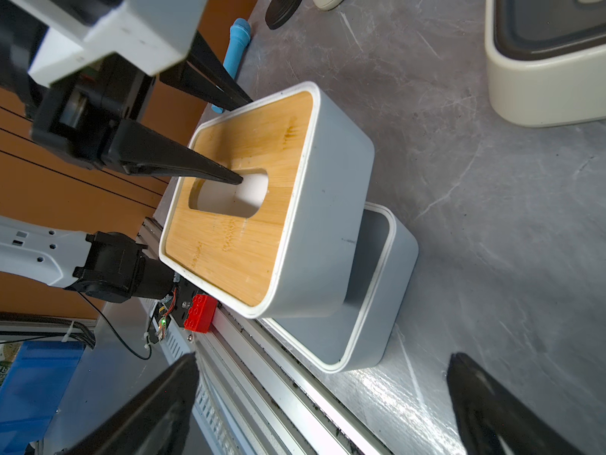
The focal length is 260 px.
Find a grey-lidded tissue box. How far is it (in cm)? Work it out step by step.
Pixel: (377, 283)
Endpoints: (306, 356), (413, 236)
Size in the image = √((413 − 306)² + (356 − 236)²) = 161 px
True size ≈ 12.7 cm
Depth = focal length × true size / size in the image = 260 × 12.7 / 161 = 20.5 cm
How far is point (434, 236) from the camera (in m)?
0.232
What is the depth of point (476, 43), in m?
0.270
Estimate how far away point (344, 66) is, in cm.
39.1
